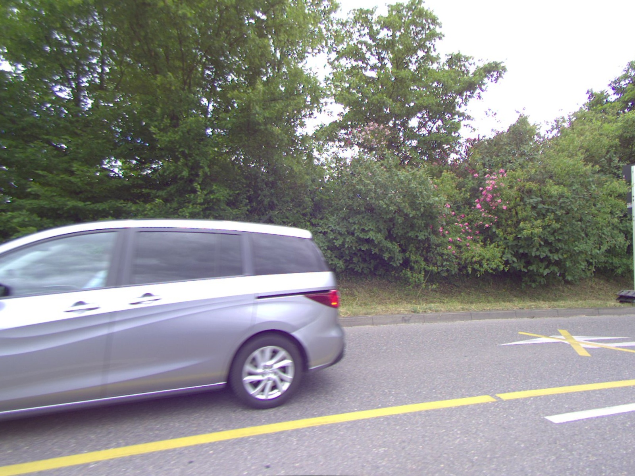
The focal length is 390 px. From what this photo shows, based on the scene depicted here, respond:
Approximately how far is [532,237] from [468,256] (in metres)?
1.37

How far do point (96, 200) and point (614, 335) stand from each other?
946 cm

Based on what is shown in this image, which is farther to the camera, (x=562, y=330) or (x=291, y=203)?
(x=291, y=203)

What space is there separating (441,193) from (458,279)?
2187 millimetres

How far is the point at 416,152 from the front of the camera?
35.3 feet

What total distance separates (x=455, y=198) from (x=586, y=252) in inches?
157

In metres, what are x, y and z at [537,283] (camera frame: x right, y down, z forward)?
(5.85, 1.15, 10.46)

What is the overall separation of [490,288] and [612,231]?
3181 millimetres

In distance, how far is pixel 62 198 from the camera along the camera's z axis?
23.4 ft

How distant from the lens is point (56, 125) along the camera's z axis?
7.07 metres

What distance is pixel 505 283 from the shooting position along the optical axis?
404 inches

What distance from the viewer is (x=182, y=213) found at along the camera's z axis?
7.33 meters

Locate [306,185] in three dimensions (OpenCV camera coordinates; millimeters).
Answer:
(-295, -1429, 11057)

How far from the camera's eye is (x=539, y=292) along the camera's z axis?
9.86 metres

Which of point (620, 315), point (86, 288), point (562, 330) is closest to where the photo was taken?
point (86, 288)

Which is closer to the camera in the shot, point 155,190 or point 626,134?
point 155,190

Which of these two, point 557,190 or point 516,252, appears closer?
point 557,190

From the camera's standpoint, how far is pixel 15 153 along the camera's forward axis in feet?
22.9

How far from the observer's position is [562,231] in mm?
9106

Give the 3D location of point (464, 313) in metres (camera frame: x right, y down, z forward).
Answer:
(2.74, 1.34, 7.27)

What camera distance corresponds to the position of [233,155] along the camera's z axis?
8.99 metres

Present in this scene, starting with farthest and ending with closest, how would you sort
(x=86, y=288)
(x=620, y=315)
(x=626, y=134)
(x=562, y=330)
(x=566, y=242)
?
(x=626, y=134) → (x=566, y=242) → (x=620, y=315) → (x=562, y=330) → (x=86, y=288)

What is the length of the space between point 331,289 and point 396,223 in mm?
5367
